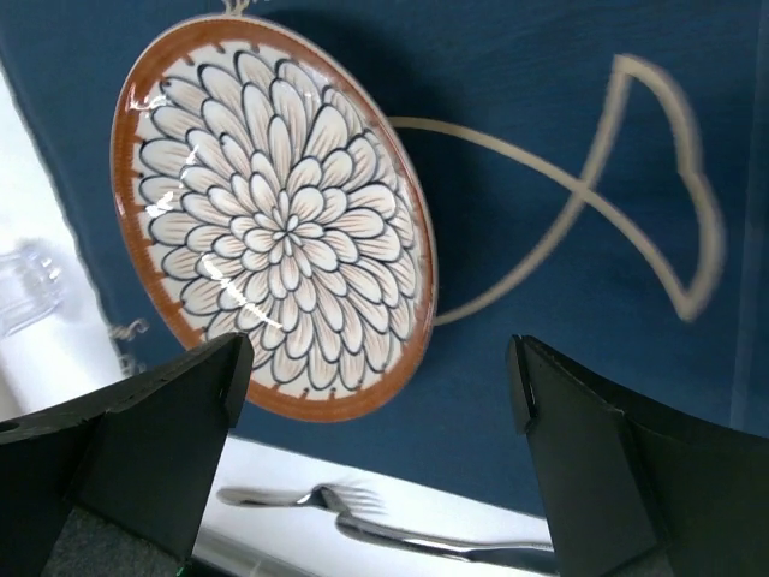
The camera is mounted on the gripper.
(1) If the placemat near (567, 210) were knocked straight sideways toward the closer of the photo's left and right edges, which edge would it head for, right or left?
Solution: Right
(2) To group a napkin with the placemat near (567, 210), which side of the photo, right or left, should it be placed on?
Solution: Right
